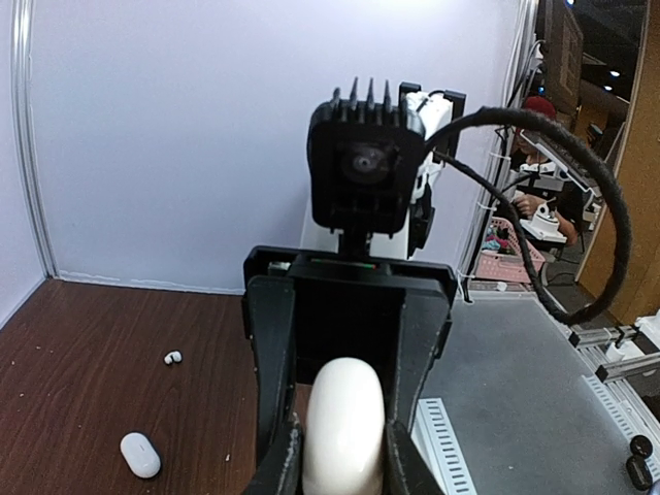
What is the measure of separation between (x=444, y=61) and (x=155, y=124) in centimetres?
56.0

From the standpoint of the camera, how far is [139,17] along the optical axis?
1.515ft

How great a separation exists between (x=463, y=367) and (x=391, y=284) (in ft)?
1.63

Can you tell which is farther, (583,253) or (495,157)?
(583,253)

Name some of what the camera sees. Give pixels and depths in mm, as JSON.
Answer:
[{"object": "case", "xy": [342, 423], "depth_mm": 85}]

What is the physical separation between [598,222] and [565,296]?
0.75 m

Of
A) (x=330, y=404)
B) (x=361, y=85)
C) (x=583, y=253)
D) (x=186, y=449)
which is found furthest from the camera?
(x=583, y=253)

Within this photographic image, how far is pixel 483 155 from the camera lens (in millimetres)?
648

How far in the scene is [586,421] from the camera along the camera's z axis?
0.45m

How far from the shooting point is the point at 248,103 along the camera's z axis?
57.1 cm

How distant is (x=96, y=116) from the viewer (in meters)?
0.54

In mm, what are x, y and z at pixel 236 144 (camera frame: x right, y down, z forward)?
(-190, -210, 604)

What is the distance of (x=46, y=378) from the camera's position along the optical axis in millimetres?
399

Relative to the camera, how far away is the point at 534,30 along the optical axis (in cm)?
51.1

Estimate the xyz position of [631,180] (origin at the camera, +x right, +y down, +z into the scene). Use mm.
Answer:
(2282, -601, 2000)

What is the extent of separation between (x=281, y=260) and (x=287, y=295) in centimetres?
3.2

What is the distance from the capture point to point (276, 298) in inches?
5.42

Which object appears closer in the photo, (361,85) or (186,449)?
(186,449)
